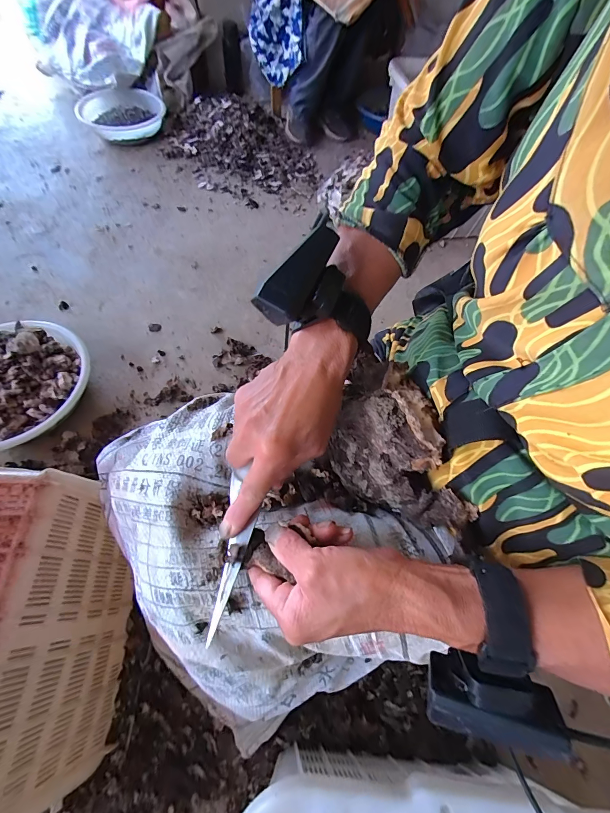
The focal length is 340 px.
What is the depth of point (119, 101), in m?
1.303
